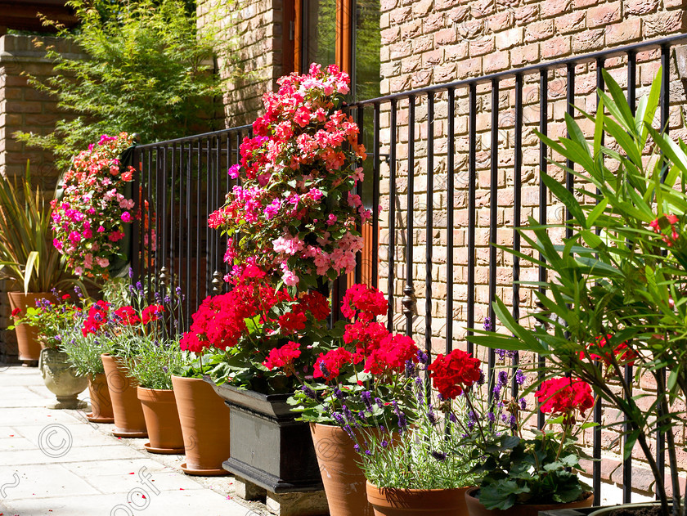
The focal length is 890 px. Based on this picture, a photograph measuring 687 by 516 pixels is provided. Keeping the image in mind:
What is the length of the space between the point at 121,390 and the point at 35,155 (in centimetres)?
421

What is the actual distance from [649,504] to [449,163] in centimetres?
139

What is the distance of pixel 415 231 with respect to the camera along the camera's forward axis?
5.05 m

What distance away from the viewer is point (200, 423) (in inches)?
158

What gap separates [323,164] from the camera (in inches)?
138

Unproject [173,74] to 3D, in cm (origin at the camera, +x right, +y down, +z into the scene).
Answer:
(-144, -156, 749)

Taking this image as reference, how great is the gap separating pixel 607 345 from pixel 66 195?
5275 millimetres

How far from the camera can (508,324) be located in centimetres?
180

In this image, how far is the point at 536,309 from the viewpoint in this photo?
4.00 m

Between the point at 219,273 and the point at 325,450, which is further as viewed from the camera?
the point at 219,273

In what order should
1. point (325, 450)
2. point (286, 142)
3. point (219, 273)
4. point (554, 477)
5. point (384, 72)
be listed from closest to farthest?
point (554, 477)
point (325, 450)
point (286, 142)
point (219, 273)
point (384, 72)

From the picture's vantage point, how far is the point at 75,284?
7.14 m

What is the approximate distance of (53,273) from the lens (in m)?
7.86

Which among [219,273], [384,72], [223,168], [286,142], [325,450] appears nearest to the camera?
[325,450]

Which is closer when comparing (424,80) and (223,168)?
(424,80)

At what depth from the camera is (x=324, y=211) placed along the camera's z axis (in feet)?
11.6

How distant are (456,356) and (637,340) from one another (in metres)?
0.61

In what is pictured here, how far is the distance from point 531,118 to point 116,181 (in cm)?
305

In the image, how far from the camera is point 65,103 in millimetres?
8242

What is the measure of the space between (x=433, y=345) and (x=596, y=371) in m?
3.01

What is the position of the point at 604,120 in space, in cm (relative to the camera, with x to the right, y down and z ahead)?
(53, -28, 181)

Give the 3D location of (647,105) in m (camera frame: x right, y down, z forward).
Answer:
(0.63, -0.32, 1.84)

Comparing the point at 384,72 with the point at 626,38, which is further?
the point at 384,72
